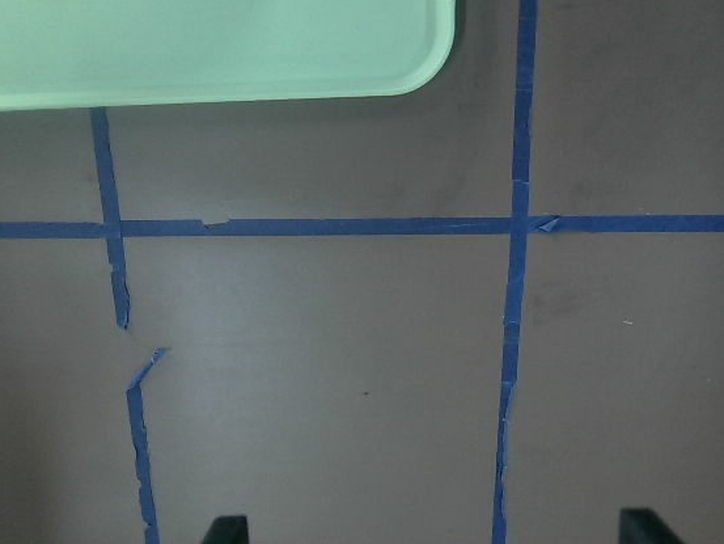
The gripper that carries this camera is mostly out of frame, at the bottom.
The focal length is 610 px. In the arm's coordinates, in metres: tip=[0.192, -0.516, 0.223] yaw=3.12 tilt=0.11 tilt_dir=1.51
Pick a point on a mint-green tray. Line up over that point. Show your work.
Mint-green tray: pixel (39, 49)
Where the gripper would land: (407, 320)
Error right in the image ≈ -0.202 m
Error up in the image ≈ 0.165 m
Image right, in the arm's axes = (cos(yaw), sin(yaw)) = (cos(3.12), sin(3.12)) = (-1.000, 0.022)
Image up, in the arm's axes = (-sin(yaw), cos(yaw)) = (-0.022, -1.000)
Move = error right * image right + error up * image up = -0.202 * (-1.000, 0.022) + 0.165 * (-0.022, -1.000) = (0.198, -0.169) m
Target = tip + move = (0.192, -0.516) + (0.198, -0.169) = (0.390, -0.685) m
Distance to move = sqrt(0.198^2 + (-0.169)^2) = 0.260 m
Already lined up (within 0.02 m)? 0.260 >= 0.02, so no
